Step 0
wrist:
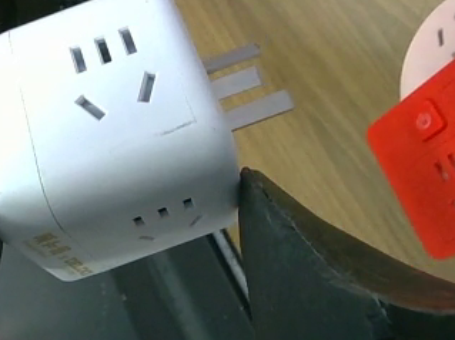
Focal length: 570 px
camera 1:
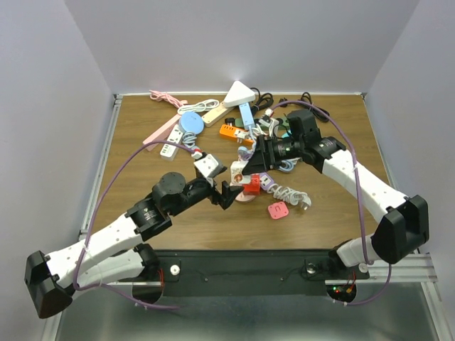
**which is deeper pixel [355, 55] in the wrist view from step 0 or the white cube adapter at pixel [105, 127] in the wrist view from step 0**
Between pixel [355, 55] in the wrist view from step 0 and the white cube adapter at pixel [105, 127] in the wrist view from step 0, the one lying at greater depth is pixel [355, 55] in the wrist view from step 0.

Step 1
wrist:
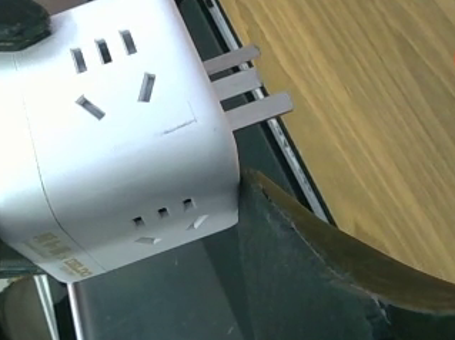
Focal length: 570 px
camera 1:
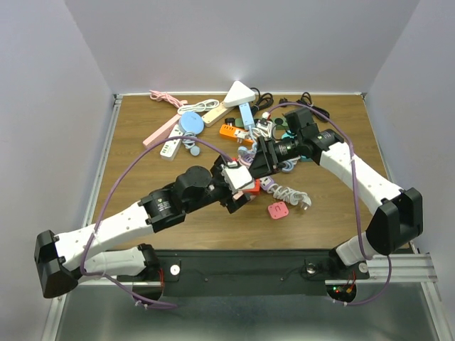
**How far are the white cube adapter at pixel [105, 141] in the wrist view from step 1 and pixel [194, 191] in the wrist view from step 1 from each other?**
Measured point to point, the white cube adapter at pixel [105, 141] in the wrist view from step 1 and pixel [194, 191] in the wrist view from step 1 are 0.024m apart.

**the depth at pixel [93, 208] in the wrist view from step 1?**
The camera is separated from pixel [93, 208] in the wrist view from step 1 by 0.124m.

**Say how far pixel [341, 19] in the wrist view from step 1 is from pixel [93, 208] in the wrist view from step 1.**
The segment joining pixel [341, 19] in the wrist view from step 1 and pixel [93, 208] in the wrist view from step 1 has a length of 0.280m.

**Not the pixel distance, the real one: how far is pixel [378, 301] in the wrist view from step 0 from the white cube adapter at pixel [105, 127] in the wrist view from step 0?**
A straight line from pixel [378, 301] in the wrist view from step 0 to the white cube adapter at pixel [105, 127] in the wrist view from step 0 would be 0.074m long.

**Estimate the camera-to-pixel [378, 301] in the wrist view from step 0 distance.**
The estimated depth of pixel [378, 301] in the wrist view from step 0 from the camera is 0.069m.

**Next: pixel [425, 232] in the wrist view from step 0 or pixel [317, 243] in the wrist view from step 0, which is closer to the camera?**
Between pixel [425, 232] in the wrist view from step 0 and pixel [317, 243] in the wrist view from step 0, the one more in the foreground is pixel [317, 243] in the wrist view from step 0.

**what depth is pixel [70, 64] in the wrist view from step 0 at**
Pixel [70, 64] in the wrist view from step 0 sits 0.129m from the camera.

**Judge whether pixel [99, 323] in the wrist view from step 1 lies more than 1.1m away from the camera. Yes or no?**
No.

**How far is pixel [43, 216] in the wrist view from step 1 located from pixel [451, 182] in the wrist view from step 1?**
The distance from pixel [43, 216] in the wrist view from step 1 to pixel [451, 182] in the wrist view from step 1 is 0.264m.

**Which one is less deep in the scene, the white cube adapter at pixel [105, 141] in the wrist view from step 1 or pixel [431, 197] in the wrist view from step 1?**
Comparing how far the white cube adapter at pixel [105, 141] in the wrist view from step 1 and pixel [431, 197] in the wrist view from step 1 are from the camera, the nearer is the white cube adapter at pixel [105, 141] in the wrist view from step 1.

